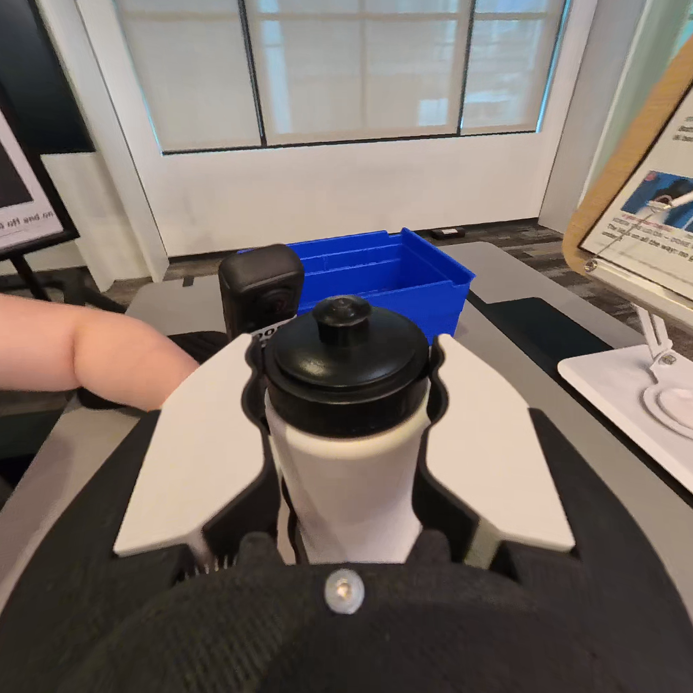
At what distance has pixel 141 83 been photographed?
223.6 centimetres

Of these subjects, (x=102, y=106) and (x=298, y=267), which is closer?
(x=298, y=267)

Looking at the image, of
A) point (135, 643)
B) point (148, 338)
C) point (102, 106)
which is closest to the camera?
point (135, 643)

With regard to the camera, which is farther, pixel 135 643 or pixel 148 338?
pixel 148 338

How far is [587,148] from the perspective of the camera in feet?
8.840

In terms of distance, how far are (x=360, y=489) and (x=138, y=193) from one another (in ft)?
9.501

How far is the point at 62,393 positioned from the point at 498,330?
1.854m

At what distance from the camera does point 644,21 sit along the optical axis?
7.293 ft

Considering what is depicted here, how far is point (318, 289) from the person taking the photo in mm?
576

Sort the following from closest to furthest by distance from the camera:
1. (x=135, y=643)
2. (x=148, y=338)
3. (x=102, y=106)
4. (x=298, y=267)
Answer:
(x=135, y=643) → (x=298, y=267) → (x=148, y=338) → (x=102, y=106)

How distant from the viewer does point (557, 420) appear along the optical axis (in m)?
0.358

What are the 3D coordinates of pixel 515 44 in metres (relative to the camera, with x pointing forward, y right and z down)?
(2.562, 1.259, -2.237)

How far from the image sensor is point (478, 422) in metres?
0.085

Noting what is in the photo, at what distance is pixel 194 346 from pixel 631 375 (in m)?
0.553

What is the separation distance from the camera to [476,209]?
10.198ft

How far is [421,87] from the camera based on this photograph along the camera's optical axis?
2587 millimetres

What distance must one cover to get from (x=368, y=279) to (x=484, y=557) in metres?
0.552

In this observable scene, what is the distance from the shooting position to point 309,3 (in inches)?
87.03

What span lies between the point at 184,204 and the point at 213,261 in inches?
17.62

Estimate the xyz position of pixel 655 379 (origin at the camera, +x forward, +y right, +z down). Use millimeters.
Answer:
(395, 363, 40)

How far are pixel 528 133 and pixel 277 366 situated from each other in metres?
3.597

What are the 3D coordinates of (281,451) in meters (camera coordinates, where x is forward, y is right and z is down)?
(0.139, -0.026, 0.043)
